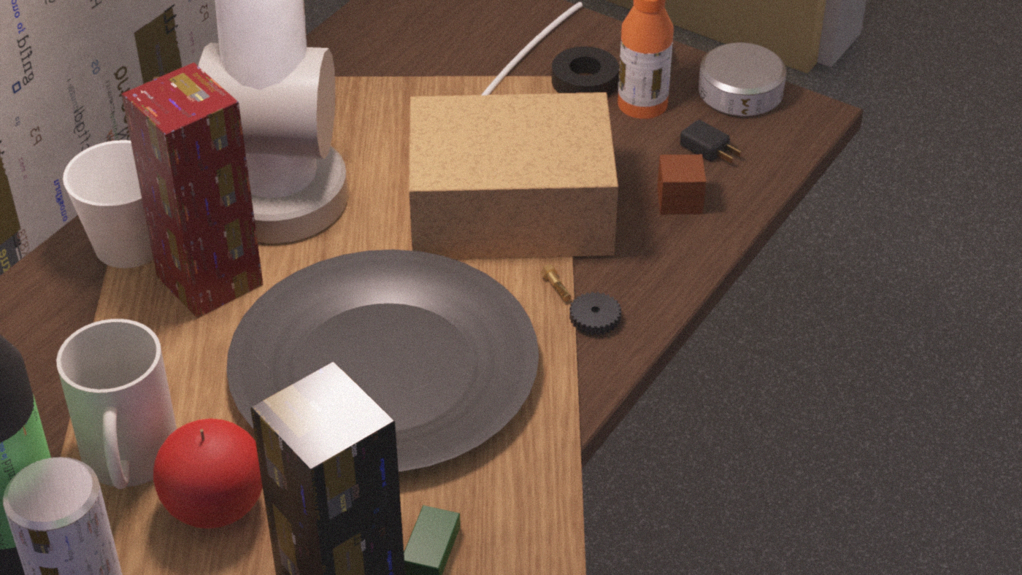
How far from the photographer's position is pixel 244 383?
1.43m

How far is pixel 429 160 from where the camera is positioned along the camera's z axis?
153.3 cm

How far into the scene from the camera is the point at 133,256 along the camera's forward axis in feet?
5.06

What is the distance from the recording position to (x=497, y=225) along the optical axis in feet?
5.03

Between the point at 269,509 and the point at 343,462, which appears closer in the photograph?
the point at 343,462

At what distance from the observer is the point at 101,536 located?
1226 millimetres

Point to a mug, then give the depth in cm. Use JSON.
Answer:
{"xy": [120, 414], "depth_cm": 131.2}

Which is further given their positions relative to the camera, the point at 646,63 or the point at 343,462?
the point at 646,63

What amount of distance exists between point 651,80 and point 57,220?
0.69 metres

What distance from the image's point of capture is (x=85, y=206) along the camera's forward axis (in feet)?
4.90

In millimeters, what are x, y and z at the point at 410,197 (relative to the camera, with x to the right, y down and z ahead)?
(-87, -79, 1508)

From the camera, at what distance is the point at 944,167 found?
8.771 feet

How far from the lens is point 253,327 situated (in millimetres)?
1476

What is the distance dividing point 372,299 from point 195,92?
0.798 ft

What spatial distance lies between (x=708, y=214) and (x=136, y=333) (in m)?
0.55

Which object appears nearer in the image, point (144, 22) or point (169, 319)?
point (169, 319)

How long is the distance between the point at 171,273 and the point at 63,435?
0.18 m

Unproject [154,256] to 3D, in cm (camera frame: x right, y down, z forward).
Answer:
(-31.4, -2.7, 152.3)
